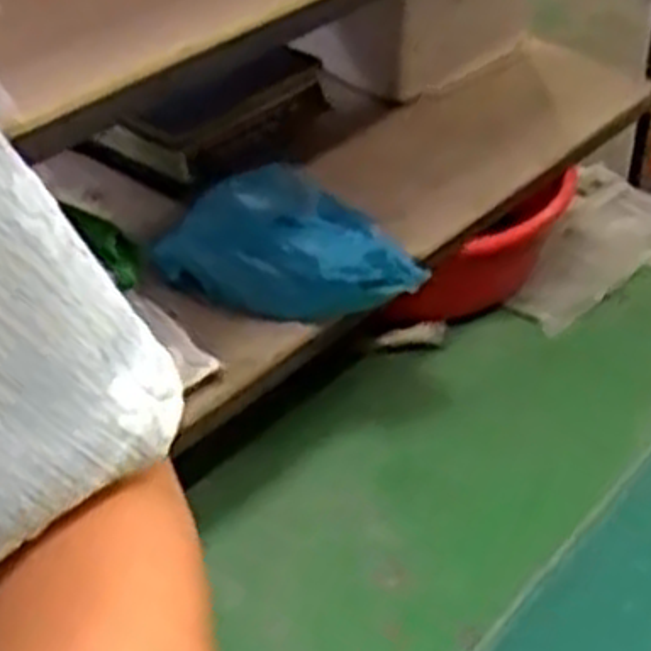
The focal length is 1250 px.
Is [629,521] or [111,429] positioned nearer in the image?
[111,429]

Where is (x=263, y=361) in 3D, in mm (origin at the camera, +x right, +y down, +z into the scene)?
(-68, 40, 1380)

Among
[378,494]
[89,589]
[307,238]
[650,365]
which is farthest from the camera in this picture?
[650,365]

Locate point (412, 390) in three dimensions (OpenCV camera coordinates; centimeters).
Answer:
(11.0, 8.2, 159.6)

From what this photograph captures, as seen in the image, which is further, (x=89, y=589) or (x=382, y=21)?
(x=382, y=21)

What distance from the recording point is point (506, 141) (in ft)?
5.033

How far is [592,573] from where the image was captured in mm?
417

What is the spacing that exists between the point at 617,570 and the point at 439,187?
1.147 meters

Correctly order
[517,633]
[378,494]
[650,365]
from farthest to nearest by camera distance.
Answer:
[650,365], [378,494], [517,633]

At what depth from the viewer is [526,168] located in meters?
1.499

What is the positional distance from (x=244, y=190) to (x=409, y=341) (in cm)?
37.3

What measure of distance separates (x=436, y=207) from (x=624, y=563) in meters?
1.111

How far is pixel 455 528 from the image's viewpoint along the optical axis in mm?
1458

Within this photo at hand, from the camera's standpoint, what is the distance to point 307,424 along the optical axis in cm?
156.1

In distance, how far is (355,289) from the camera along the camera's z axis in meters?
1.293

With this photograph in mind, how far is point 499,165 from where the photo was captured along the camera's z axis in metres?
1.512

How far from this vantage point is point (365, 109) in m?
1.738

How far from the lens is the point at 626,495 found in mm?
440

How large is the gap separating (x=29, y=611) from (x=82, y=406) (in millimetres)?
52

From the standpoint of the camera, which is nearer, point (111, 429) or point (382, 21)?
point (111, 429)

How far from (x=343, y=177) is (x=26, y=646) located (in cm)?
136.1

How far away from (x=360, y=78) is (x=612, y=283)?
0.445m

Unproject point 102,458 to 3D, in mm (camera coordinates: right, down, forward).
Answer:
(-57, 34, 320)
